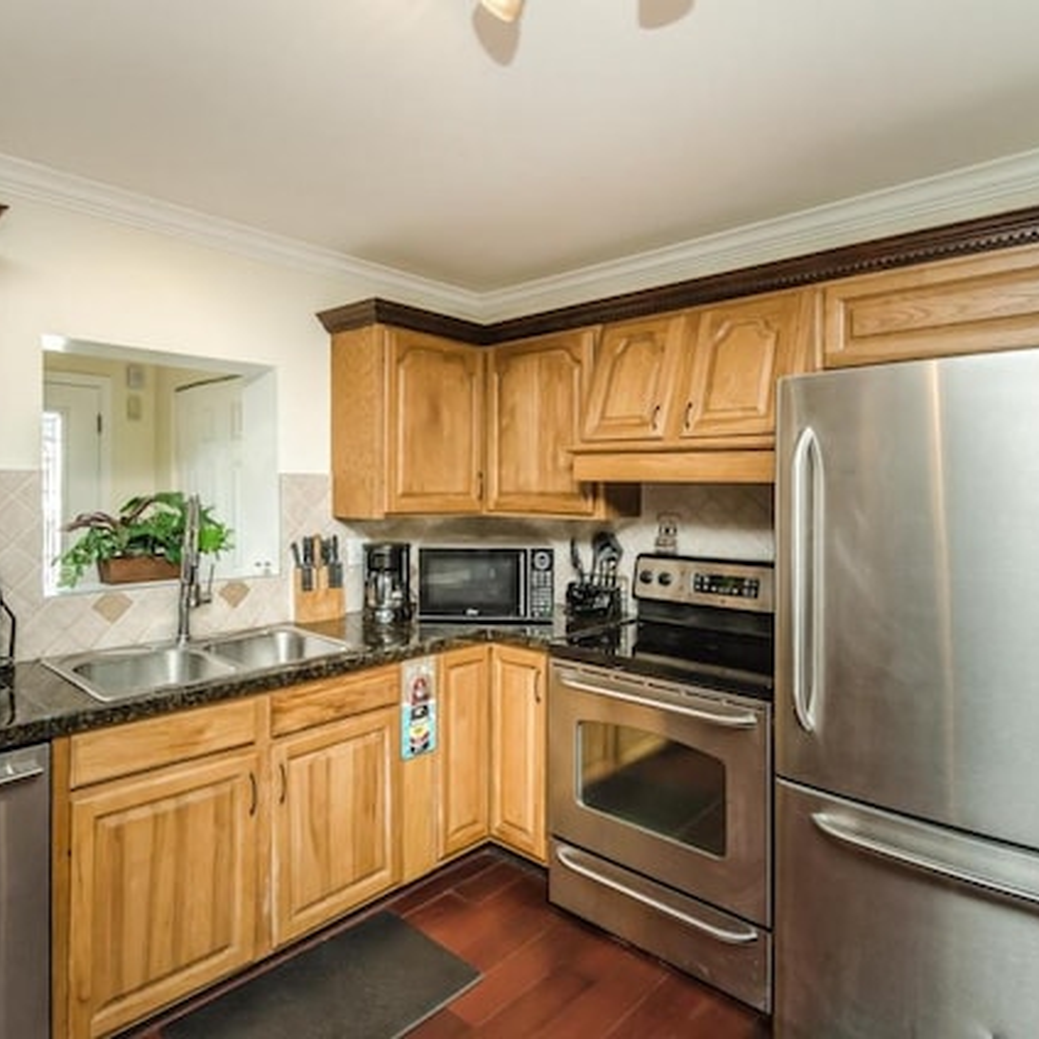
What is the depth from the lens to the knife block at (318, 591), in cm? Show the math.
Opposite edges: (319, 566), (319, 622)
Real size across the view ≈ 23.0 cm
Size in the image = 622 − 566 = 56 px
Focal length ≈ 710 px
Depth = focal length × real size ÷ size in the image = 710 × 23.0 ÷ 56 = 291.6 cm
